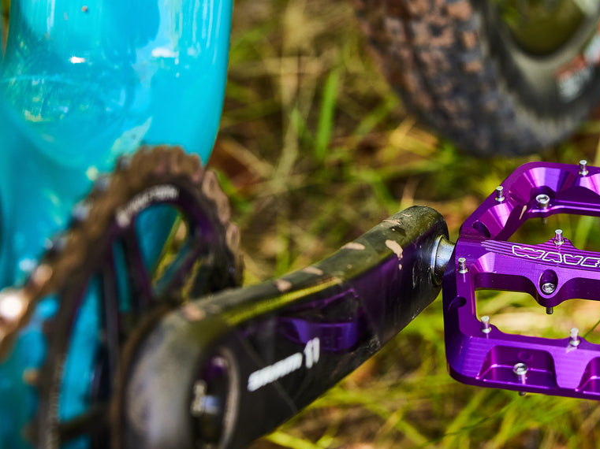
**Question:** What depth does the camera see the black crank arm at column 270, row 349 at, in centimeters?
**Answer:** 41.0 centimeters from the camera.

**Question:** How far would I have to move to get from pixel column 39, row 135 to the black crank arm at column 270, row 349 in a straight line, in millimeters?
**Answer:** Around 118 millimeters, point to point.

